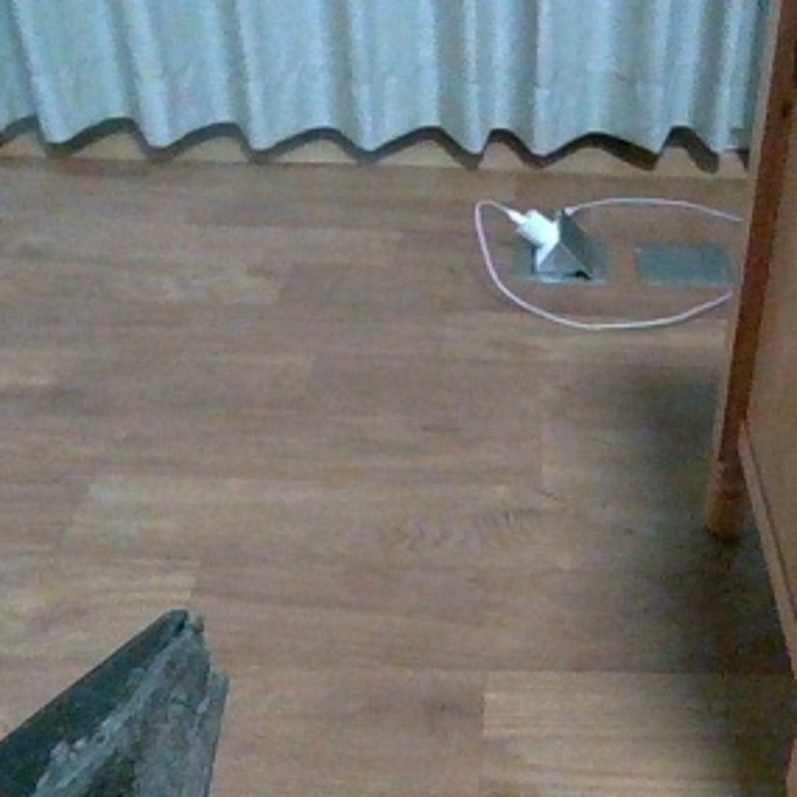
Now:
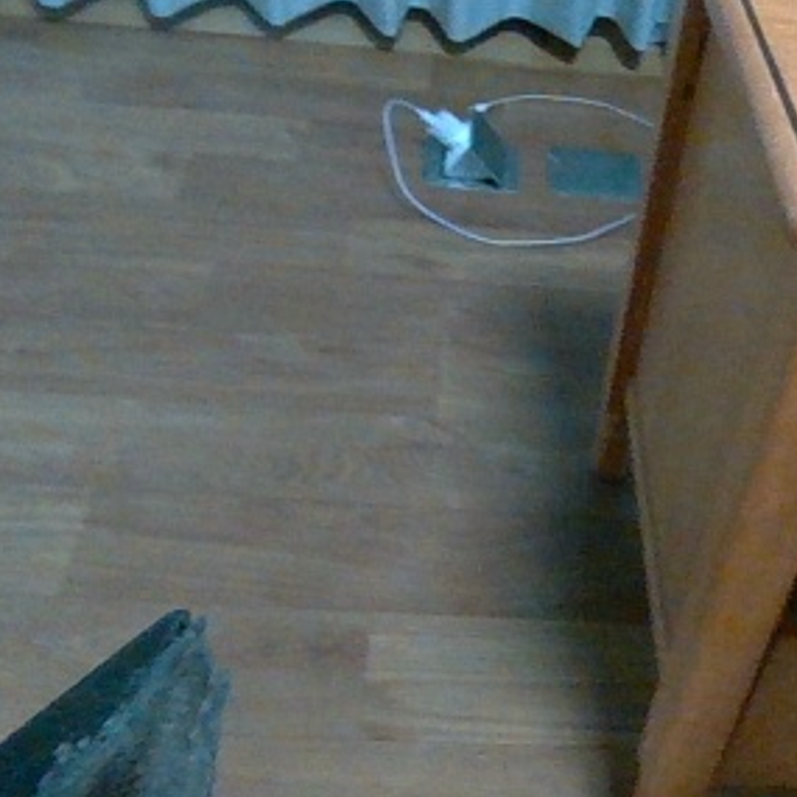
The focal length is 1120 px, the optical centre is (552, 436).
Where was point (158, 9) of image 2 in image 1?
[257, 143]
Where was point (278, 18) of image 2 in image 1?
[369, 144]
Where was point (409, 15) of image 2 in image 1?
[493, 136]
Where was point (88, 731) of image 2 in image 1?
on the gripper
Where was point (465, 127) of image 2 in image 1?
[554, 225]
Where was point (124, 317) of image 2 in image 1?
[229, 406]
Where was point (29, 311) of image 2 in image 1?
[138, 405]
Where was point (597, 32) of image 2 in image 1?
[674, 141]
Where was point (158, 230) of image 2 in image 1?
[260, 330]
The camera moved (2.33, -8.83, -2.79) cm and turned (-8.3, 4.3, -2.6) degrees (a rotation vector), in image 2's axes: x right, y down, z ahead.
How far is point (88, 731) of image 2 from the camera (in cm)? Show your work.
In image 1: it moves with the camera, so can't triangulate
Estimated depth ≈ 8.0 cm
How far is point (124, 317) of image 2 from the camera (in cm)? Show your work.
In image 1: (229, 406)
Lens distortion: small
Without the rotation = (229, 406) rotated by (8.3, -4.3, 2.6) degrees = (135, 222)
Parallax in y = 222 - 317 = -95 px
Pixels from centre = 222 - 436 = -214 px
Depth = (focal length · move down - pixels from centre · move ahead) / parallax = (1120 · (-8.83) - (-214) · (-2.79)) / (-95) = (-9889.6 - 597.06) / (-95) = -10486.66 / (-95) = 110.4 cm
